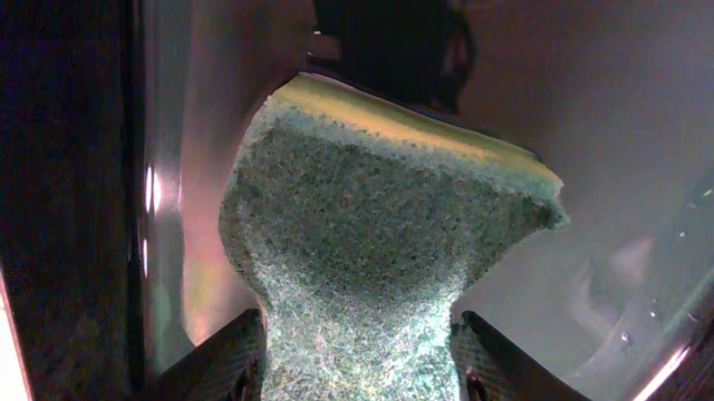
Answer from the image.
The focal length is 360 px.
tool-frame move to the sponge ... right by 0.2 inches, then up by 1.6 inches, then back by 0.2 inches
